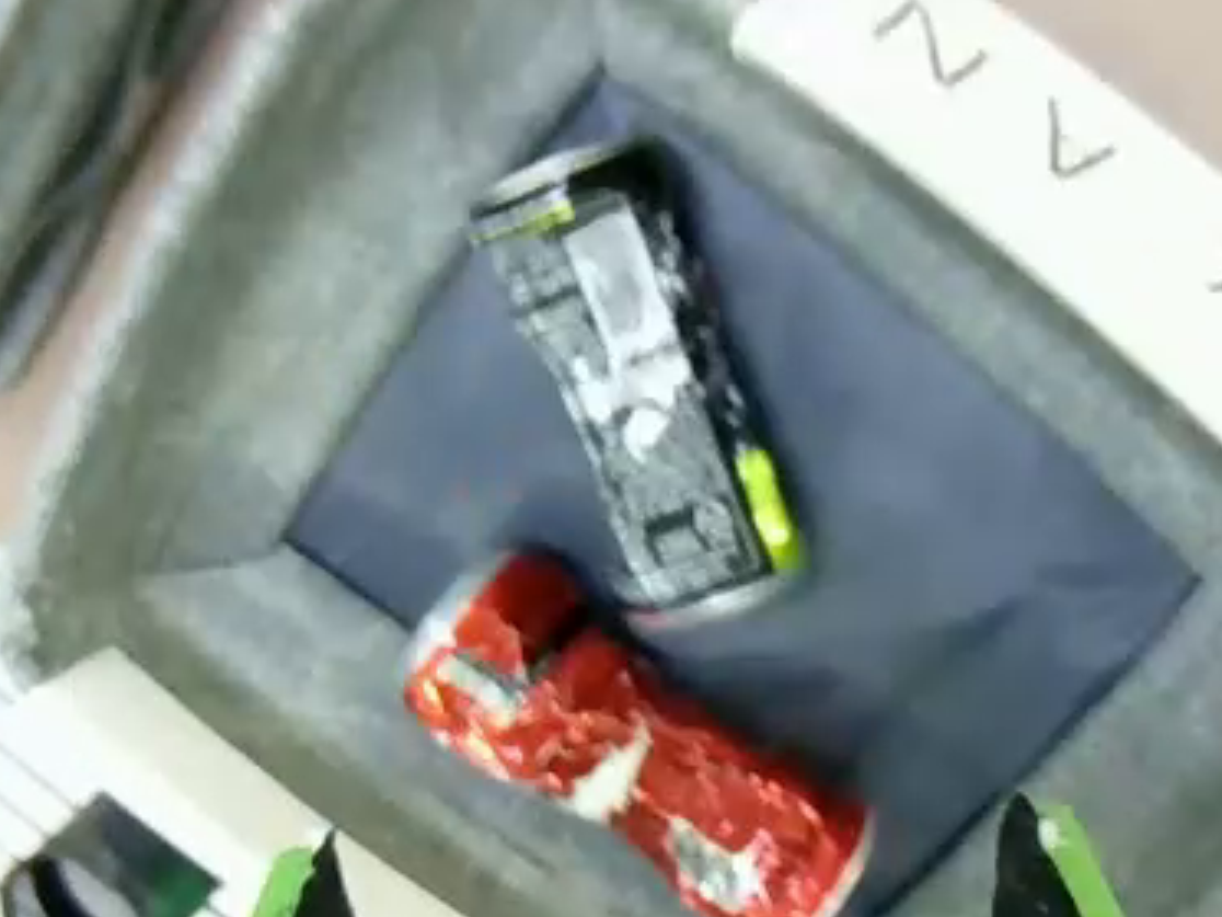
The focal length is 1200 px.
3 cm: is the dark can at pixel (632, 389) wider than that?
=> yes
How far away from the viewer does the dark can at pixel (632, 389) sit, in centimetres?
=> 27.7
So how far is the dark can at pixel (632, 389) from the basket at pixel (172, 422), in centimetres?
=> 12.2
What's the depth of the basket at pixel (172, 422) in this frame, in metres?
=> 0.297
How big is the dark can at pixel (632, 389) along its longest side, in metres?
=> 0.114
